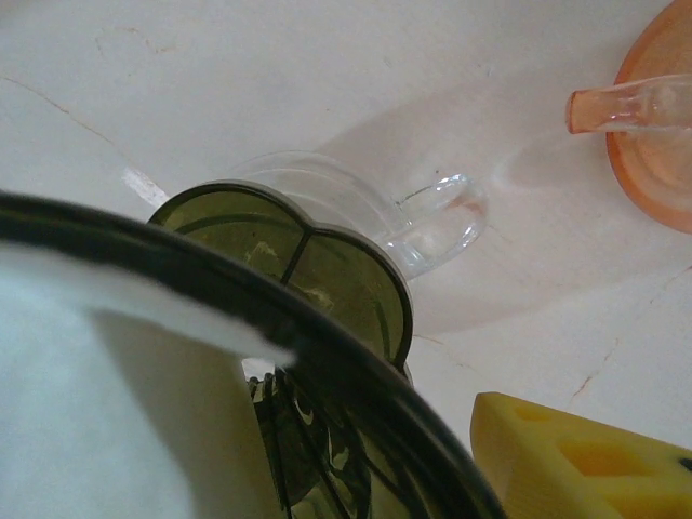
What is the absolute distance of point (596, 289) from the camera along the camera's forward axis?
8.06 inches

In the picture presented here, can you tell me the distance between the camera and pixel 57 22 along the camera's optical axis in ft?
0.620

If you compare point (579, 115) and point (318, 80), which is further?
point (318, 80)

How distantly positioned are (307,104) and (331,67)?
0.74 inches

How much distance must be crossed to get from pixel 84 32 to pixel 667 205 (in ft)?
0.881

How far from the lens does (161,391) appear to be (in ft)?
0.200

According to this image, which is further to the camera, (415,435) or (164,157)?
(164,157)

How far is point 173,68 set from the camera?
191 mm

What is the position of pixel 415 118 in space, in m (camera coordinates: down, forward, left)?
(-0.063, 0.190, -0.032)

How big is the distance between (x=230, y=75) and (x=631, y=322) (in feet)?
0.739

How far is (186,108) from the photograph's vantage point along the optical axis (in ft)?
0.641

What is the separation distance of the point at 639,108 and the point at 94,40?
0.218 metres

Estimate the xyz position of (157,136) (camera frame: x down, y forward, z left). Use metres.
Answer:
(-0.058, 0.199, 0.088)

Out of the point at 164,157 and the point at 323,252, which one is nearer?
the point at 323,252

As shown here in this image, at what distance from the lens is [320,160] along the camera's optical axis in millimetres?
197

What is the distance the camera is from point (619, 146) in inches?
6.96

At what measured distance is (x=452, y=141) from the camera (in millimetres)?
192
